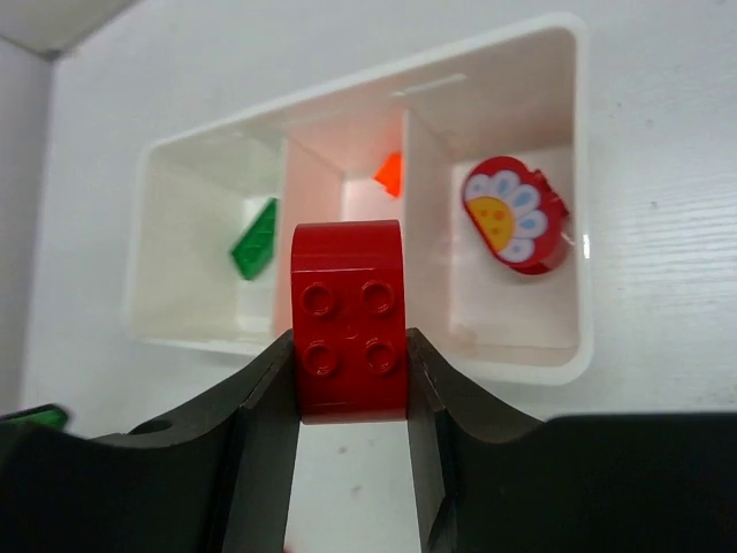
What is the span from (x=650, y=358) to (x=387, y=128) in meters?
0.184

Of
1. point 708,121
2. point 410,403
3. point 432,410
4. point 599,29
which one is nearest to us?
point 432,410

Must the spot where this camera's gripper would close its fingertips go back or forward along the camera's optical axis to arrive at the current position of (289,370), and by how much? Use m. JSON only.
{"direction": "back", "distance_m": 0.031}

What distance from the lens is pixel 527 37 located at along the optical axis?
0.181 metres

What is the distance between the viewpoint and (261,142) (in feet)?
0.966

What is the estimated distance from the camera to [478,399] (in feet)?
0.289

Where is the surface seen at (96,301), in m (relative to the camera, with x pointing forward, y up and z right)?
(0.521, -0.025, -0.317)

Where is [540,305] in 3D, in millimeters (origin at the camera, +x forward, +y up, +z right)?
(251, -14, 94)

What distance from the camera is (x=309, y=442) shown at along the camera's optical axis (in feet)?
1.084

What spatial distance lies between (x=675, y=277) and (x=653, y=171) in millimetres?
56

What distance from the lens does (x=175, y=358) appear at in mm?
426

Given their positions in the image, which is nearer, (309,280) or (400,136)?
(309,280)

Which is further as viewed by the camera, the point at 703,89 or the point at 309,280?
the point at 703,89

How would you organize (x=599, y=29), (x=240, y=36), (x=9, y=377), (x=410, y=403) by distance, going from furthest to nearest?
(x=9, y=377), (x=240, y=36), (x=599, y=29), (x=410, y=403)

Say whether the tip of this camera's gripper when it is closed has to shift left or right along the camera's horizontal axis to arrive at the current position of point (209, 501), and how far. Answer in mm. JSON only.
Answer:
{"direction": "left", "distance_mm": 17}

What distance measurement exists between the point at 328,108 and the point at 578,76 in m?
0.129

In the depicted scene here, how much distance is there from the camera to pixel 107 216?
0.530 meters

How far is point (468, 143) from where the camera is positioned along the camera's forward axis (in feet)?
0.885

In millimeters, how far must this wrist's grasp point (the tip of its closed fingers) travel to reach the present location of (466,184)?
132

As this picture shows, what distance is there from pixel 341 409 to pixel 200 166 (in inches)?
10.75

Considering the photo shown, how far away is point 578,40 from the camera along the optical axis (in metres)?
0.167

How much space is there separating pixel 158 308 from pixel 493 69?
271mm

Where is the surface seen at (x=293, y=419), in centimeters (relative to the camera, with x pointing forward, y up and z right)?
(12.1, -3.7, -2.1)

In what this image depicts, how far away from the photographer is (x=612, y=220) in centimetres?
23.9

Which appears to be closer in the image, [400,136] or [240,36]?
[400,136]

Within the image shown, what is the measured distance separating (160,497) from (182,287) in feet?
1.040

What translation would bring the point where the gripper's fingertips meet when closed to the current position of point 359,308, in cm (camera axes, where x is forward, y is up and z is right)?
(-2.4, 1.1, 0.2)
